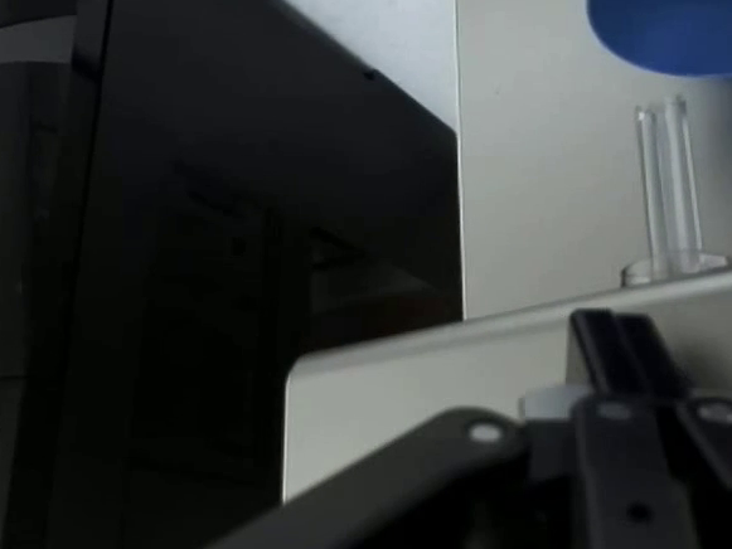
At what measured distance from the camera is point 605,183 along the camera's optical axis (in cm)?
29.5

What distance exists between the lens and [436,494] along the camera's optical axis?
106 millimetres

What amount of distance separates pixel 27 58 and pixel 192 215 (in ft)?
0.30

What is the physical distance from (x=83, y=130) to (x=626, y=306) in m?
0.26

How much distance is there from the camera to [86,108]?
380 mm

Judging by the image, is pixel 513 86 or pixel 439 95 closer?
pixel 513 86

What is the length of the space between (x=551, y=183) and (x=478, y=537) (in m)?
0.20

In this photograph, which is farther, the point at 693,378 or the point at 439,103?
the point at 439,103

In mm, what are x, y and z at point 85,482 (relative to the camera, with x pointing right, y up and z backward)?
(-98, -73, -336)

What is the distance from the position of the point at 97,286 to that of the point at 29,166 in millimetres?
54

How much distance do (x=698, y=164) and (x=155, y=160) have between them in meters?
0.23

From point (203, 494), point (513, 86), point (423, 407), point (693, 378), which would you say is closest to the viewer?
point (693, 378)

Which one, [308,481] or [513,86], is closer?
[308,481]

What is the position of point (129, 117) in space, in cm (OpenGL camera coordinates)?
(-9.7, 6.5, -39.2)

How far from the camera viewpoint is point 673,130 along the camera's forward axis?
0.22 metres

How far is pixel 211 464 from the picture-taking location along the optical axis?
389mm

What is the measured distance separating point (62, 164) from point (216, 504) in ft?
0.49

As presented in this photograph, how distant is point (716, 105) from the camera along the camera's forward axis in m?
0.28

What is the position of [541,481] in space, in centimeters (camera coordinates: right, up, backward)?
(2.3, -2.7, -12.0)

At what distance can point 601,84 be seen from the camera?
30.5 cm

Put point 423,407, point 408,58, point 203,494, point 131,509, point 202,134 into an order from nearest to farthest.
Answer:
point 423,407
point 131,509
point 203,494
point 202,134
point 408,58

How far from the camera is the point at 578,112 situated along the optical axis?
308 millimetres

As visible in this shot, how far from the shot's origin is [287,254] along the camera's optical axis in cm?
46.4
